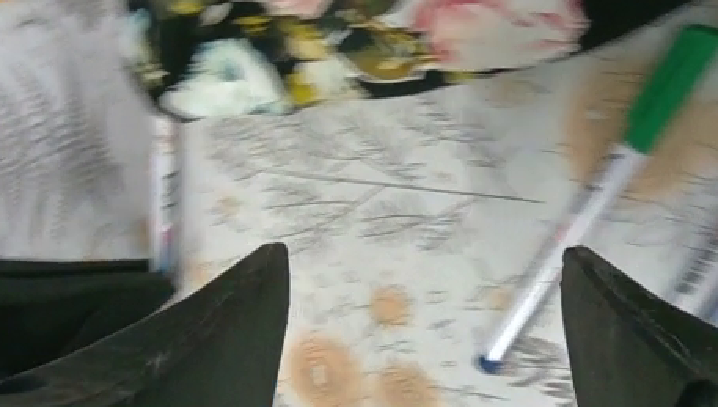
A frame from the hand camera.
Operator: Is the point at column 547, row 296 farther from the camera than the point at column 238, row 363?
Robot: yes
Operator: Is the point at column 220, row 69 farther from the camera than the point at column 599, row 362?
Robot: yes
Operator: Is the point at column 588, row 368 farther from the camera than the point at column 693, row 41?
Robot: no
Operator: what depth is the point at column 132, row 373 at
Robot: It's roughly 81 mm from the lens.
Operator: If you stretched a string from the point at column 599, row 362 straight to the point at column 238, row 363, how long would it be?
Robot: I get 59 mm.
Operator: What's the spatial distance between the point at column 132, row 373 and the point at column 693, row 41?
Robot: Roughly 174 mm in a straight line.
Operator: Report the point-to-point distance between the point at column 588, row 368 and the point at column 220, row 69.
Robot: Best guess: 186 mm.
